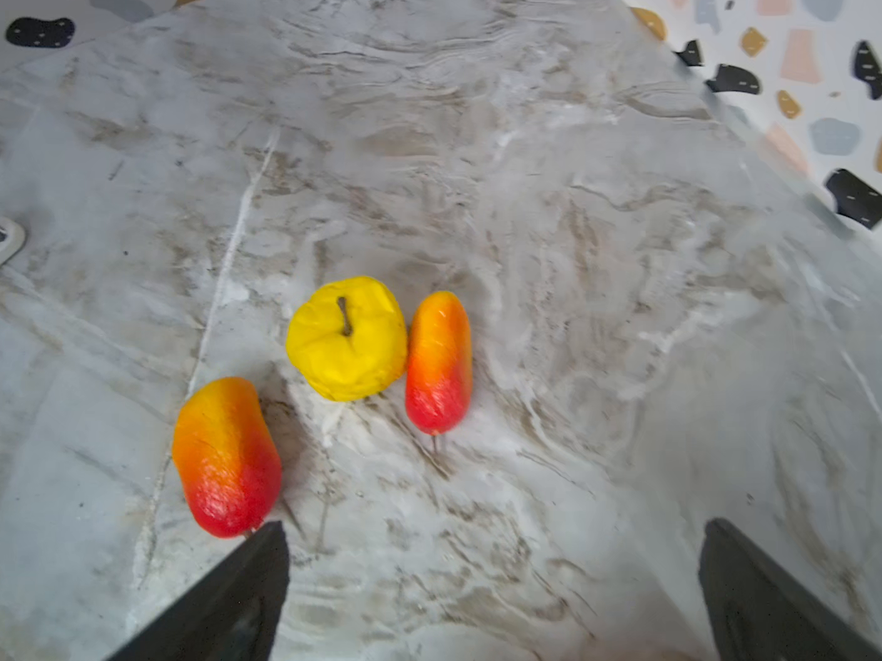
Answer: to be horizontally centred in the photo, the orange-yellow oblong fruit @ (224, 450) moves right.
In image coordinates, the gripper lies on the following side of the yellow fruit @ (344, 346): right.
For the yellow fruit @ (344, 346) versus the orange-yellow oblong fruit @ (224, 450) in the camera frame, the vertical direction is up.
